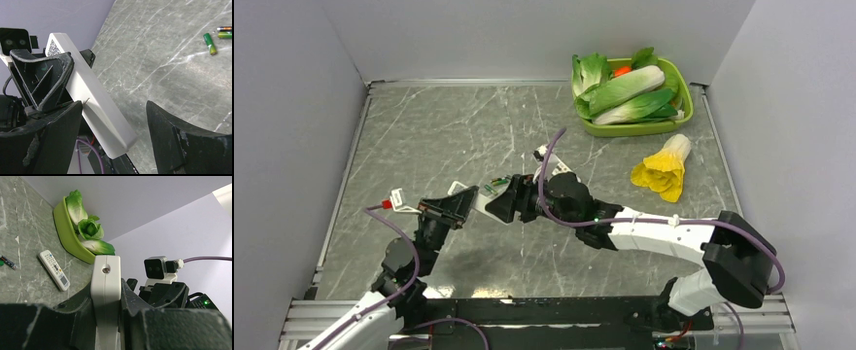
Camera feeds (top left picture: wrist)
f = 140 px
The QR code near column 53, row 46 is positioned to the gripper's left.
The separation between the fingertips and the batteries near column 209, row 38 measures 23 centimetres.
